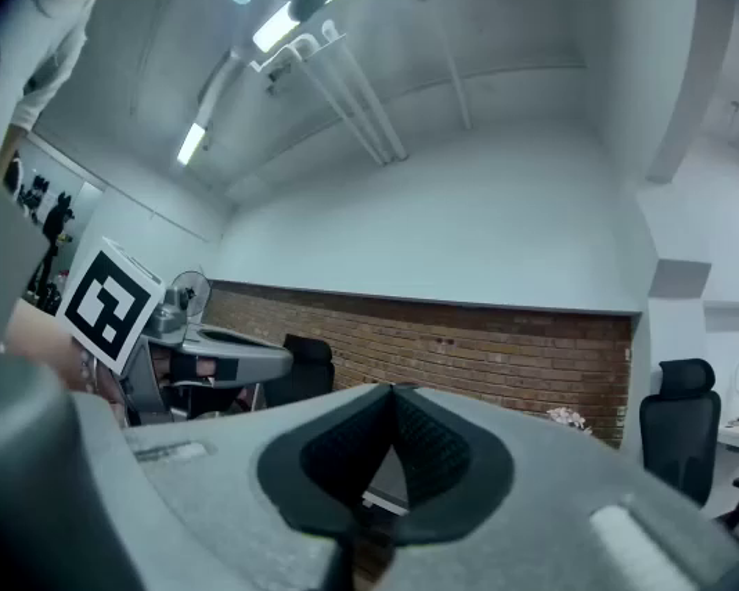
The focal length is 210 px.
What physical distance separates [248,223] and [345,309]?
2.921 metres

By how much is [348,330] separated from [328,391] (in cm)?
48.3

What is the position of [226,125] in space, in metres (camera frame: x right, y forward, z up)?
(-2.049, 2.061, 2.271)

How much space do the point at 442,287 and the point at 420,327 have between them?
318mm

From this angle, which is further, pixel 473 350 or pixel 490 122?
pixel 490 122

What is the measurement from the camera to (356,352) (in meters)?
1.557

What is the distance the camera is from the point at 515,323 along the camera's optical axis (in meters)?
1.043

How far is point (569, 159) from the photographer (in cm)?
92.1

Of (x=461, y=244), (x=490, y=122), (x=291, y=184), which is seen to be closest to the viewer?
(x=461, y=244)

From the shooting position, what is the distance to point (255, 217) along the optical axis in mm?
3277

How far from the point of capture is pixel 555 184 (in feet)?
3.146

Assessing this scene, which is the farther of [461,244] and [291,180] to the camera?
[291,180]

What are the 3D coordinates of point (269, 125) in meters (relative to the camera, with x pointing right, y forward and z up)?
(-1.326, 2.039, 2.104)

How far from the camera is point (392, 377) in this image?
1347 millimetres

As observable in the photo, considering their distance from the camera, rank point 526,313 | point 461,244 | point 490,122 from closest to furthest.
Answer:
point 526,313, point 461,244, point 490,122

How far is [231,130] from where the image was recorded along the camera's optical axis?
214.9cm

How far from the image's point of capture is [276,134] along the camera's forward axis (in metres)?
2.186

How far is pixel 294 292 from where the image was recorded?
86.43 inches

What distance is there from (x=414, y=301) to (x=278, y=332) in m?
1.507

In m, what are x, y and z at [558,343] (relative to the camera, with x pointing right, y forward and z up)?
(1.025, 0.876, -0.291)

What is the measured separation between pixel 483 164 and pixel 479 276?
0.972 m

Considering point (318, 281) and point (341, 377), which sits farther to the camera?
point (318, 281)

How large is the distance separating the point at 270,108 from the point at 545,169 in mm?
2864
